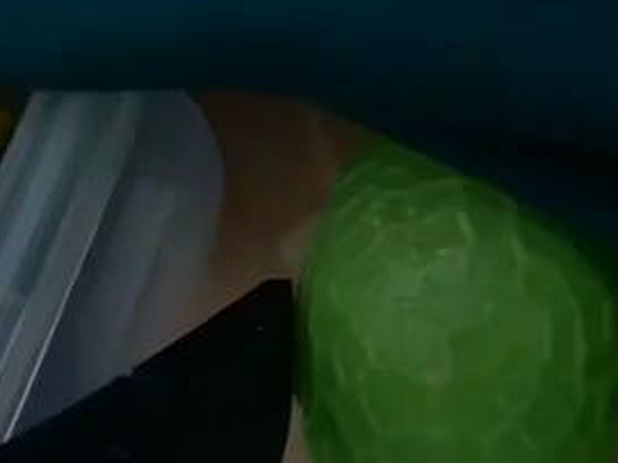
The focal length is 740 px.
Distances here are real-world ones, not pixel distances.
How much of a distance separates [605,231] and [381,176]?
0.029 m

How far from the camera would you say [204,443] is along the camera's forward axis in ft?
0.235

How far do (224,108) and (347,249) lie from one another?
0.229 ft

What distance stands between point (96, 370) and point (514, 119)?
0.091 meters

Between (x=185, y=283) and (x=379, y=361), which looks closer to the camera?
(x=379, y=361)

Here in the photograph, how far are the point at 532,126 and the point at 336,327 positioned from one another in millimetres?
35

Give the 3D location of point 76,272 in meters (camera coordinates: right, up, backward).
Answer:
(-0.029, -0.005, -0.099)

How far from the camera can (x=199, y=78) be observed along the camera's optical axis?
8.0cm

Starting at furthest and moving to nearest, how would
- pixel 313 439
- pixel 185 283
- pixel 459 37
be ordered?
pixel 185 283 → pixel 313 439 → pixel 459 37

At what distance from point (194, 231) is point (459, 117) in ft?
0.256

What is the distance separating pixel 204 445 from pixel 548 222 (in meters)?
0.047

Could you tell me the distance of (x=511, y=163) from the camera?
0.082 m

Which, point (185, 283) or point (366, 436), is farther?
point (185, 283)

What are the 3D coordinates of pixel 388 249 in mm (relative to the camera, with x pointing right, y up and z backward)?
(10, -2, -91)

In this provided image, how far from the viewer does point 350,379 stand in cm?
9.2

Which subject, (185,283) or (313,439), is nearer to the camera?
(313,439)

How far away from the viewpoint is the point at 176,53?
78mm

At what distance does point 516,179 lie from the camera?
83mm

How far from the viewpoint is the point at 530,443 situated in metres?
0.086

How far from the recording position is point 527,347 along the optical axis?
8.5 centimetres

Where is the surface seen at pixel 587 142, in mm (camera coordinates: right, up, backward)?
(31, 10, -80)

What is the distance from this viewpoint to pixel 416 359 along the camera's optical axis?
8.7 cm

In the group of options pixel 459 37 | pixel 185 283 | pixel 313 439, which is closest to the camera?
pixel 459 37
